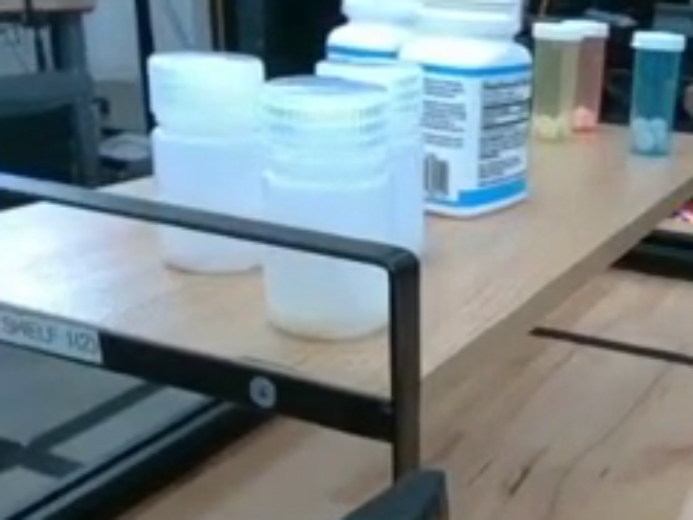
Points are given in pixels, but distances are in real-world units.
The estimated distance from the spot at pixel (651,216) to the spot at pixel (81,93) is 373.7 centimetres.
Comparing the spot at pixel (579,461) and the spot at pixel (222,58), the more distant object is the spot at pixel (579,461).
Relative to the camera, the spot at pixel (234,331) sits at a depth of 25.0 centimetres.
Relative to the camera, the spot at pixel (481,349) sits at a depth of 24.9 centimetres.
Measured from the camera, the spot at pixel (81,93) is 390.7 centimetres away.
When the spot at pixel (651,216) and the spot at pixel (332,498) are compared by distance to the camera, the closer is the spot at pixel (651,216).
